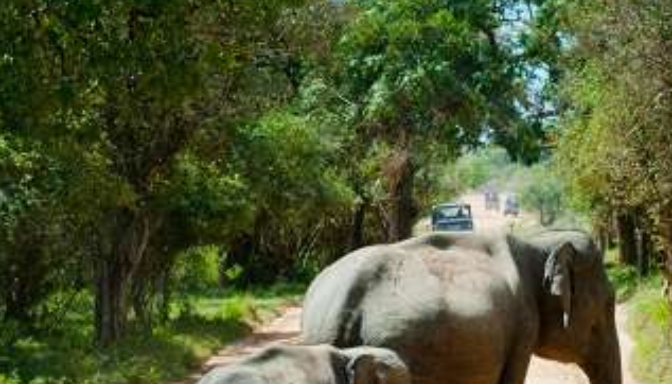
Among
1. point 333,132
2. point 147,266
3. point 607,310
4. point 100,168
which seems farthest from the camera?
point 333,132

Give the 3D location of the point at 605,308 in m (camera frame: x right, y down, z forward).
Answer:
(2.25, 0.97, 14.14)

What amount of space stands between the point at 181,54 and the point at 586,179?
2231 centimetres

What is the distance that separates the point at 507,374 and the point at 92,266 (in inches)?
817

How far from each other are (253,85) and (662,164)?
9.12 metres

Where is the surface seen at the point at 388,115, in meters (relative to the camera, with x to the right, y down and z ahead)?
(1.71, -2.46, 55.03)

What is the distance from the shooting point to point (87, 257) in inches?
1314

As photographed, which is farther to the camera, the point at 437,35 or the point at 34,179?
the point at 437,35

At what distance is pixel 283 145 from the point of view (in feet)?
136

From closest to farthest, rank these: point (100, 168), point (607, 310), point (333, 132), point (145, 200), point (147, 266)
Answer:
point (607, 310), point (100, 168), point (145, 200), point (147, 266), point (333, 132)

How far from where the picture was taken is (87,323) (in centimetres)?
3832

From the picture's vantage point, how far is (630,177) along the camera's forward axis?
1356 inches

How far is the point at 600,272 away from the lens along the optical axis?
14.0 metres

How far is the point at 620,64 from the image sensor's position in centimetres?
3253

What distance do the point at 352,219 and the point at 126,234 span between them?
29339 millimetres

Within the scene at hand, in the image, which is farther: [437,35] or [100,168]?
[437,35]

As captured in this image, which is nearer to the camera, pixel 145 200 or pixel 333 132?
pixel 145 200

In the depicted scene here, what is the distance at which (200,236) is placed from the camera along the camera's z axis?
3780 centimetres

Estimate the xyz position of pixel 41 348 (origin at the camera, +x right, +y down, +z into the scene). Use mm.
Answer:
(-5290, 2823, 30763)

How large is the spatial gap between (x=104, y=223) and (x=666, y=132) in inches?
423

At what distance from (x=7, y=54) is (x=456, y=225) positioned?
184ft

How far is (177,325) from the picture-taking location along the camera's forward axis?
126 feet

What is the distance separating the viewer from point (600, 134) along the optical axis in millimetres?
35166
